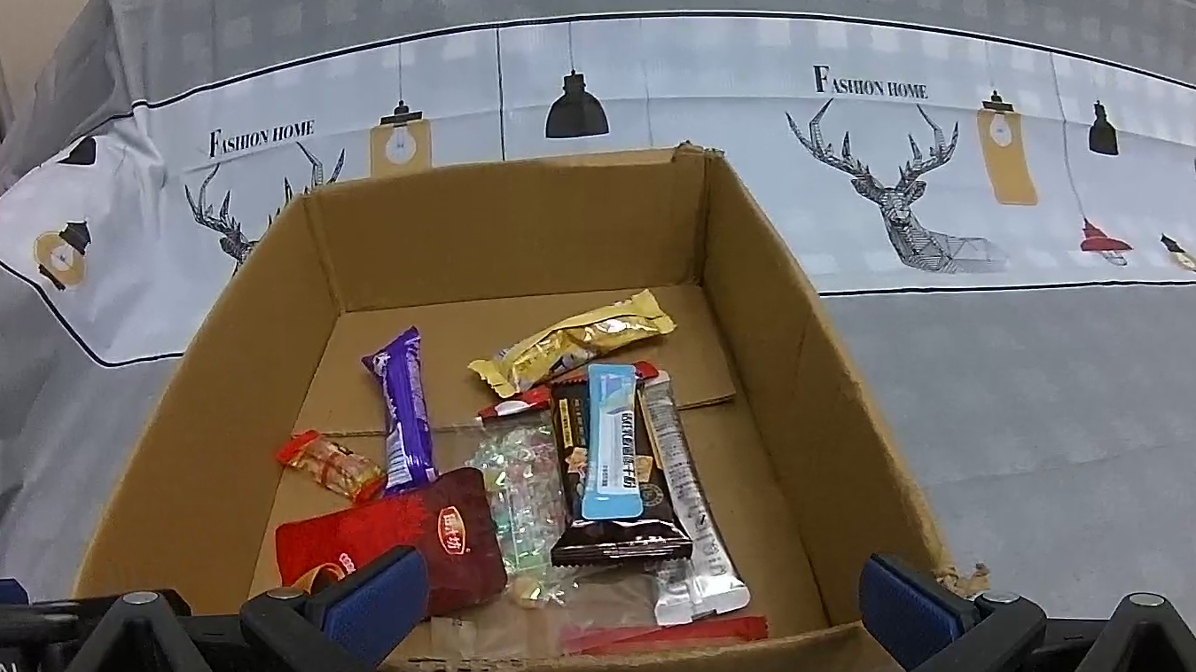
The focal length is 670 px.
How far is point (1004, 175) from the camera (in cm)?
61.1
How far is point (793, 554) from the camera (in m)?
0.295
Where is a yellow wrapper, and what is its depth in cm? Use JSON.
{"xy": [593, 334], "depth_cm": 39.1}
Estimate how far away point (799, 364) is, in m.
0.287
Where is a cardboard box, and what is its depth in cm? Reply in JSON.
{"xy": [474, 253], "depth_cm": 44.0}
